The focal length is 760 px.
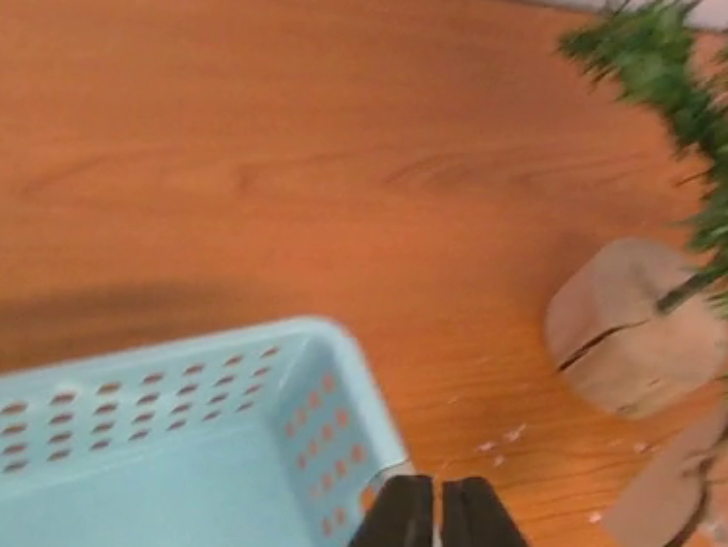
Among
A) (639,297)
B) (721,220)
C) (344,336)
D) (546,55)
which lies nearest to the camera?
(721,220)

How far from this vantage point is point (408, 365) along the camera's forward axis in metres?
0.40

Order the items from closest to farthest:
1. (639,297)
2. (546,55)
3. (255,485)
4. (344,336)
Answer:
(344,336) < (255,485) < (639,297) < (546,55)

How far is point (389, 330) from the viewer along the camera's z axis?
1.343 feet

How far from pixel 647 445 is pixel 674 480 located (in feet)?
0.47

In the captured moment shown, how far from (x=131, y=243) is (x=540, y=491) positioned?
0.793 ft

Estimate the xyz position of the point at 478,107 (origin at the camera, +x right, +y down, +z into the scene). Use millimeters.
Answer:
(82, -118, 534)

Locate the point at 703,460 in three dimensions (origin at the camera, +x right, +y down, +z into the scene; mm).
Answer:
(129, 71, 279)

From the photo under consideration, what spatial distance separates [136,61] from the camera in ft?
1.48

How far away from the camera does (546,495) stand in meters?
0.39

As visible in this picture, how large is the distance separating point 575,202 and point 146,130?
281 mm

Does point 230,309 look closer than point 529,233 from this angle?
Yes

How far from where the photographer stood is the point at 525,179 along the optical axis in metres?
0.51

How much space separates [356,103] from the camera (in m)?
0.49

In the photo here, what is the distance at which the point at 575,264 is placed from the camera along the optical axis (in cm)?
48.3

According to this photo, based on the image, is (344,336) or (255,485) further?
(255,485)

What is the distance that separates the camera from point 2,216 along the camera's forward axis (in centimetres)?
37.2

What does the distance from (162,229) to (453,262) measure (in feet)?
0.54

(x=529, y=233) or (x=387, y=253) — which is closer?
(x=387, y=253)

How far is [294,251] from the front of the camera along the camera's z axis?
416 mm

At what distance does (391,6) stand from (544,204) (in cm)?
19.3

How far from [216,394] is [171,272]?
0.310 ft

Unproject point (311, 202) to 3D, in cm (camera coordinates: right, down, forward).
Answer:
(-2.9, -4.1, 43.8)
